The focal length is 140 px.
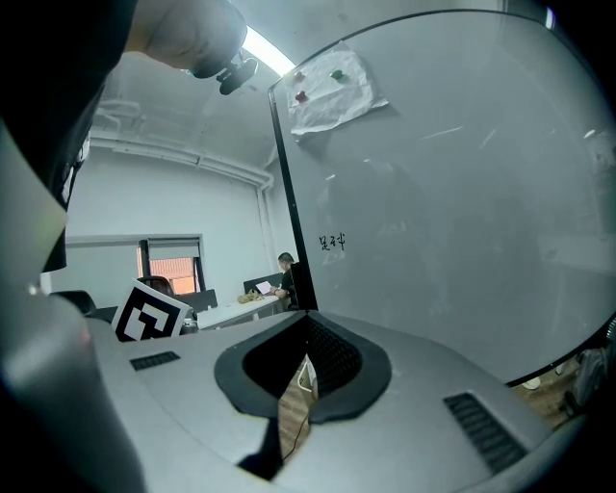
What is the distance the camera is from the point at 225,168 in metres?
2.060

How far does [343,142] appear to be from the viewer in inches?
8.82

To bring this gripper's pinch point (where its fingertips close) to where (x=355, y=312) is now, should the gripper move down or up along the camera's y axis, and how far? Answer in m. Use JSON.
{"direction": "down", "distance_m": 0.063}

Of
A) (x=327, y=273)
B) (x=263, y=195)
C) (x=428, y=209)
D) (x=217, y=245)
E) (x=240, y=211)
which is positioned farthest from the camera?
(x=263, y=195)

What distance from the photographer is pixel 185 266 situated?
5.823 ft

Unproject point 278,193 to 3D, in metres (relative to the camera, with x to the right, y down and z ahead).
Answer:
(-0.581, -0.998, 2.707)

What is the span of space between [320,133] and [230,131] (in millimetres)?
2818

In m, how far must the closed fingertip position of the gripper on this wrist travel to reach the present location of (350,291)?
0.152

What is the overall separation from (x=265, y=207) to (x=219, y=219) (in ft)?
3.078

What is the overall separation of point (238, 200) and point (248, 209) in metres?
0.245

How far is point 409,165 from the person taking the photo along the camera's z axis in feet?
0.563

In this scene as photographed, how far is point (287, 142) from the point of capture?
0.962ft

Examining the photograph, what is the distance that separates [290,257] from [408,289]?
1.775 metres

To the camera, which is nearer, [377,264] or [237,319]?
[377,264]

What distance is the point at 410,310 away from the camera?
0.594 feet

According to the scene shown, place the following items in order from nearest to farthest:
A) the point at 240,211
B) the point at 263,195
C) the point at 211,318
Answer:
the point at 211,318, the point at 240,211, the point at 263,195

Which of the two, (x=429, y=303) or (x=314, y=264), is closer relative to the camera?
(x=429, y=303)

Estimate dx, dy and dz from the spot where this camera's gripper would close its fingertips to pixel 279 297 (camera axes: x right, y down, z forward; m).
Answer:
(-0.357, 0.606, 1.643)

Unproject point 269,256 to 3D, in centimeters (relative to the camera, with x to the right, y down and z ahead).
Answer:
(-71.6, 21.8, 257.4)

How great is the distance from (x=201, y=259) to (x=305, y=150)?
216.6 cm

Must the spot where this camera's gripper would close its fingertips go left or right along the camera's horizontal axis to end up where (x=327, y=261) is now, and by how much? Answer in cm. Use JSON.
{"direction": "right", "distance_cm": 4.1}

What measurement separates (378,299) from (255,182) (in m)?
2.991

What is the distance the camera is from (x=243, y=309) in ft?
4.931

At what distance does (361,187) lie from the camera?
0.215 metres

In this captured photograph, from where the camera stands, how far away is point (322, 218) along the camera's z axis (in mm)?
256

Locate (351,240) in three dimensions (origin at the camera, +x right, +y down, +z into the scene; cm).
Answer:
(6.9, -0.7, 22.9)

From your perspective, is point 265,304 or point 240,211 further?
point 240,211
